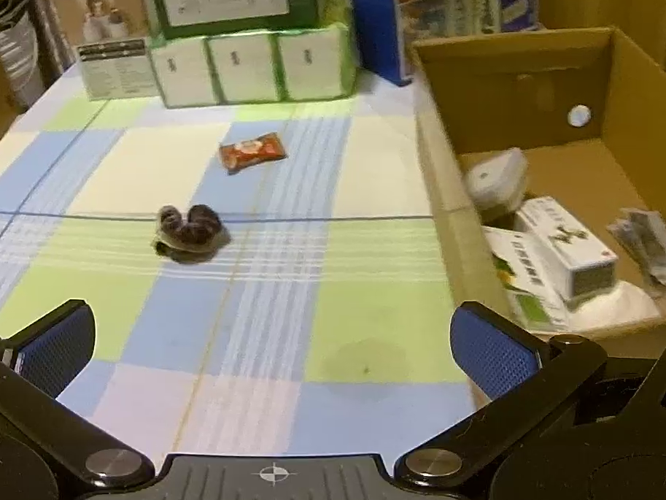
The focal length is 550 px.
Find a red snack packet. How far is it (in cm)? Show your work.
Position in the image: (239, 155)
Edge pixels: (222, 161), (280, 143)
Apparent size = √((280 − 222)² + (161 − 143)²) = 61 px
Real size ≈ 6.7 cm
Distance from the camera = focal length × real size / apparent size = 550 × 6.7 / 61 = 60.4 cm
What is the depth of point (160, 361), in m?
0.397
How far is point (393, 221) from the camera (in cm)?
48.2
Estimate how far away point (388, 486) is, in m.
0.054
